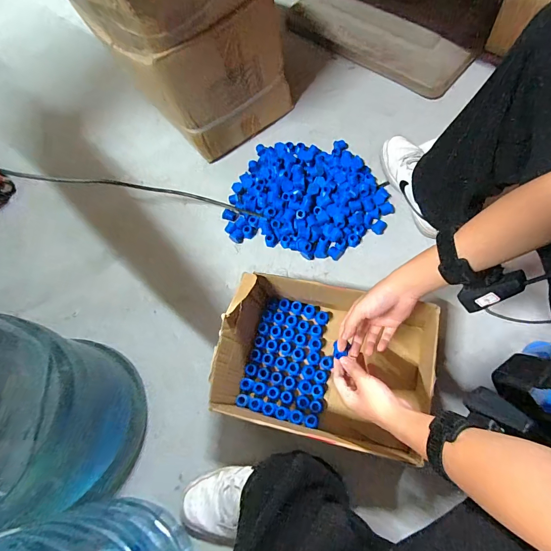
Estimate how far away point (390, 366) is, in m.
0.50
